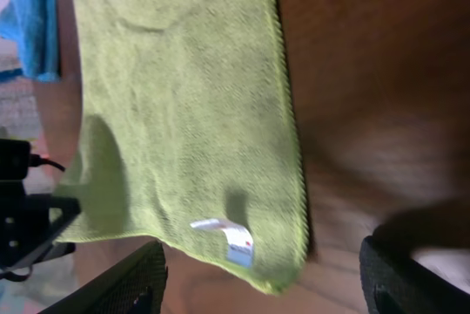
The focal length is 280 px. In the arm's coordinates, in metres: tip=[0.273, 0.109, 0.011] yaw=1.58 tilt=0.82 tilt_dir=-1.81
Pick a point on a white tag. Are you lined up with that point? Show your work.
White tag: pixel (238, 235)
Where the gripper would land if lowered straight down: (305, 232)
Error right in the image ≈ -0.043 m
Error up in the image ≈ -0.020 m
Image right, in the arm's axes = (cos(yaw), sin(yaw)) = (cos(1.58), sin(1.58)) = (-0.009, 1.000)
Image up, in the arm's axes = (-sin(yaw), cos(yaw)) = (-1.000, -0.009)
Move = error right * image right + error up * image up = -0.043 * (-0.009, 1.000) + (-0.020) * (-1.000, -0.009) = (0.020, -0.043) m
Goal = tip + move = (0.273, 0.109) + (0.020, -0.043) = (0.293, 0.066) m
Distance to move = sqrt(0.020^2 + (-0.043)^2) = 0.047 m
Lined up (within 0.02 m)? 0.047 >= 0.02, so no
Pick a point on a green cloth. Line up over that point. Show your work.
Green cloth: pixel (188, 158)
Where the gripper would land if lowered straight down: (305, 232)
Error right in the image ≈ -0.087 m
Error up in the image ≈ 0.015 m
Image right, in the arm's axes = (cos(yaw), sin(yaw)) = (cos(1.58), sin(1.58)) = (-0.009, 1.000)
Image up, in the arm's axes = (-sin(yaw), cos(yaw)) = (-1.000, -0.009)
Move = error right * image right + error up * image up = -0.087 * (-0.009, 1.000) + 0.015 * (-1.000, -0.009) = (-0.014, -0.087) m
Goal = tip + move = (0.273, 0.109) + (-0.014, -0.087) = (0.259, 0.022) m
Distance to move = sqrt((-0.014)^2 + (-0.087)^2) = 0.088 m
Already lined up (within 0.02 m)? 0.088 >= 0.02, so no
